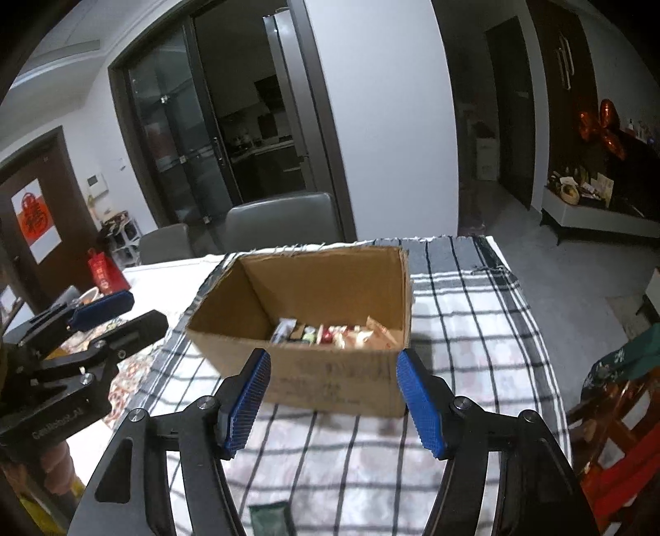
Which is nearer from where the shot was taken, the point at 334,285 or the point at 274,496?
the point at 274,496

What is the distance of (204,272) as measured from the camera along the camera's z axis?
2.189 ft

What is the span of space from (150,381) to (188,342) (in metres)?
0.120

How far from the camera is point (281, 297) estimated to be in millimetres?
379

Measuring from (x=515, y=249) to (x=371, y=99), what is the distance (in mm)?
1509

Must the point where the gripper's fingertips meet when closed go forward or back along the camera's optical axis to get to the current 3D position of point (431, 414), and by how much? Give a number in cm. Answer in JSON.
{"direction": "back", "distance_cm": 5.2}

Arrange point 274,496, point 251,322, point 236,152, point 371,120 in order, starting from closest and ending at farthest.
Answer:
point 274,496
point 251,322
point 371,120
point 236,152

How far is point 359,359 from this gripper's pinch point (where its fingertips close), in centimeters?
6.8

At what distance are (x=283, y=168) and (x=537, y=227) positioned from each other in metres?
3.133

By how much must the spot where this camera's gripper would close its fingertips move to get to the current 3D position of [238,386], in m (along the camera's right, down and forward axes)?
(-0.039, 0.004, -0.039)

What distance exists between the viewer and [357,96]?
96.6cm

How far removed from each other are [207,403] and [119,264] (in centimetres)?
252.1

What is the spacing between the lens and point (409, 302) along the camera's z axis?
21.5 cm

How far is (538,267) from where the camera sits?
1383mm

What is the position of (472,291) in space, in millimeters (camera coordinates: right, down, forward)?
(249, 13, 408)

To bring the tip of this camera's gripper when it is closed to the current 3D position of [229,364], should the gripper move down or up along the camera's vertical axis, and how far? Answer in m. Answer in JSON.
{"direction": "down", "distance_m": 0.053}

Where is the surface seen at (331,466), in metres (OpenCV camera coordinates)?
(-0.003, 0.211, 0.240)

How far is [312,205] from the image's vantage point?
2.166ft

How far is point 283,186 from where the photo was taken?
3.350 meters

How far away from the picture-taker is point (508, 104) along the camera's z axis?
5.895 ft

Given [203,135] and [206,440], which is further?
[203,135]

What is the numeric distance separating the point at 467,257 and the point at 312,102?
1.157 meters

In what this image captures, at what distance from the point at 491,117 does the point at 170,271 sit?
3.602 m

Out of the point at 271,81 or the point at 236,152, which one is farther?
the point at 236,152

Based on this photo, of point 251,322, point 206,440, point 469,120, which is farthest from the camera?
point 469,120

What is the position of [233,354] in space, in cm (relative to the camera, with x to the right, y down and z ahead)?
(-10.2, 7.1, 23.6)

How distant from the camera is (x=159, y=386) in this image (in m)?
0.368
